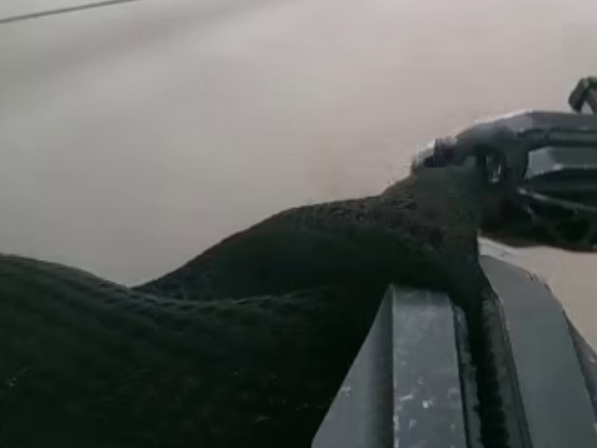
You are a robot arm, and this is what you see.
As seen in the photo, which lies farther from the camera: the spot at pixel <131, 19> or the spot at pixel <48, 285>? The spot at pixel <131, 19>, I'd say.
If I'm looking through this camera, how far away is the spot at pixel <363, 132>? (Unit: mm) Its depth is about 280 mm.
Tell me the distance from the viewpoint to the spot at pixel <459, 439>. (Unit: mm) It's roughly 62 mm from the lens.
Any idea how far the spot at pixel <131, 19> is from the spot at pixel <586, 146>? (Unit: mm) Just about 179 mm.
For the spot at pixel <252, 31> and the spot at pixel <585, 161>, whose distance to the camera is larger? My answer is the spot at pixel <252, 31>.
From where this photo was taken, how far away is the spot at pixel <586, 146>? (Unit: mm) I'd say 160 mm.
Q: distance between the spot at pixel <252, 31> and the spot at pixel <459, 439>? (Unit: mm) It comes to 250 mm.
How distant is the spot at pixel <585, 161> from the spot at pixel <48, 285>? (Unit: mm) Straight line: 112 mm.
